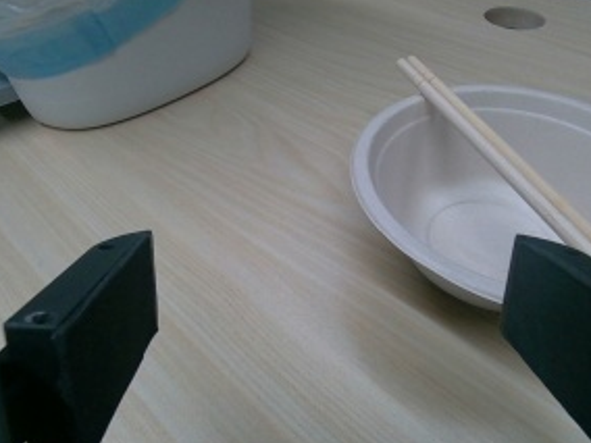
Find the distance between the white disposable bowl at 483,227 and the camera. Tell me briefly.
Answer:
Its depth is about 8.6 inches.
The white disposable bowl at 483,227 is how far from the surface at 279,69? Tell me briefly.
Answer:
Somewhere around 7.6 inches.
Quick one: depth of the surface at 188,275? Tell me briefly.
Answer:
8.0 inches or so.
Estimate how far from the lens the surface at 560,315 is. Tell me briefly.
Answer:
Its depth is about 3.3 inches.
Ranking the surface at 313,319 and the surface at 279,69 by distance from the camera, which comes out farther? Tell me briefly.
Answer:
The surface at 279,69, by depth.
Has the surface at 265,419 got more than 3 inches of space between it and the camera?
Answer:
yes
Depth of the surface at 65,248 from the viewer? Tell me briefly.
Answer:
8.5 inches.
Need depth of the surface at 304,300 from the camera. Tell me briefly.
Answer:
Close to 7.6 inches.
